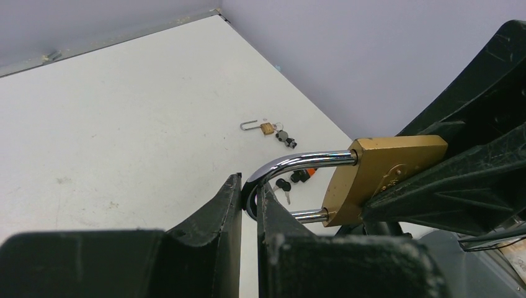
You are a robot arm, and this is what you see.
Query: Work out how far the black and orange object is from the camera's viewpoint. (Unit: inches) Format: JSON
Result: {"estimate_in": 25.1}
